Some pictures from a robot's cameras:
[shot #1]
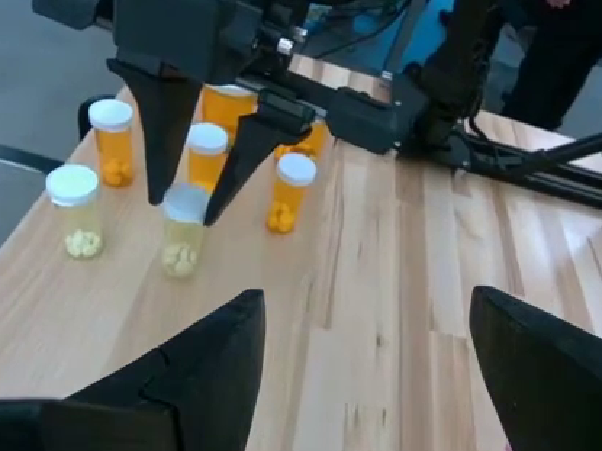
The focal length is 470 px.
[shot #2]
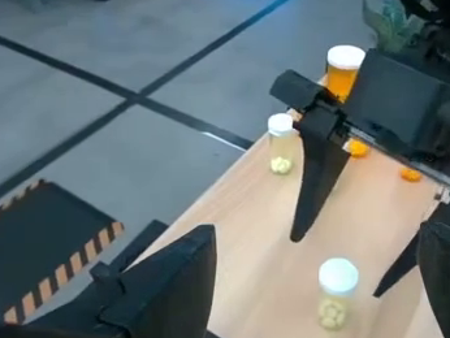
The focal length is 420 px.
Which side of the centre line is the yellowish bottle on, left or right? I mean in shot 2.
right
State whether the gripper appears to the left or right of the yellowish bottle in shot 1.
right
